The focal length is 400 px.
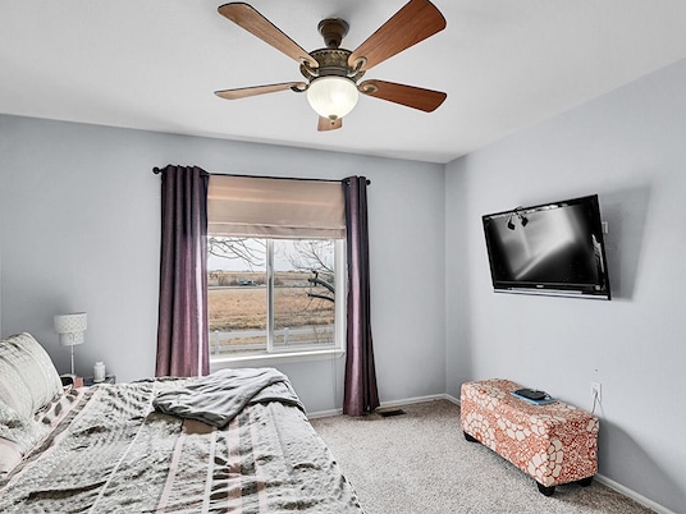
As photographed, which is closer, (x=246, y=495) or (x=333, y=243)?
(x=246, y=495)

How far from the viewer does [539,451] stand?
8.30 ft

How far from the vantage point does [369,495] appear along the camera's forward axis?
252cm

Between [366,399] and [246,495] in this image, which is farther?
[366,399]

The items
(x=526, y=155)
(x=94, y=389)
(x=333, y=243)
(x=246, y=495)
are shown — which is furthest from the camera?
(x=333, y=243)

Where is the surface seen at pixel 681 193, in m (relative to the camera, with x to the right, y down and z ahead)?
(1.95, -0.36, 2.35)

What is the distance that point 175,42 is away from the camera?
212 centimetres

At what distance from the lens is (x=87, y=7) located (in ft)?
6.00

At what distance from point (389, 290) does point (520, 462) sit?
2011 mm

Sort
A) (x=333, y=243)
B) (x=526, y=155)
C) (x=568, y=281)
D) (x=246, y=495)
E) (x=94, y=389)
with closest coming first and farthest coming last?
(x=246, y=495) → (x=94, y=389) → (x=568, y=281) → (x=526, y=155) → (x=333, y=243)

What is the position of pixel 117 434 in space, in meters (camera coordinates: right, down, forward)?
(-1.03, 0.81, 1.75)

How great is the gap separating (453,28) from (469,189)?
7.47 ft

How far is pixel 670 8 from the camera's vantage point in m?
1.89

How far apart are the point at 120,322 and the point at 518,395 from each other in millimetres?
3276

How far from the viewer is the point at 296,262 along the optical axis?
4.06 m

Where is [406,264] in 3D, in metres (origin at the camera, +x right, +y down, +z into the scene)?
(0.68, 0.08, 4.33)

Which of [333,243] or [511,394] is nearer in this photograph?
[511,394]

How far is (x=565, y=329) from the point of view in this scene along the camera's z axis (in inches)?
119

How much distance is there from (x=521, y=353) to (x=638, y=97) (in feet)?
6.74

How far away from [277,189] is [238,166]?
0.41 meters

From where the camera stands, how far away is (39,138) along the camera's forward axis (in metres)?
3.12

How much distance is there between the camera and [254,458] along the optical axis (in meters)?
1.51

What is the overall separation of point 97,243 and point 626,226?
392cm
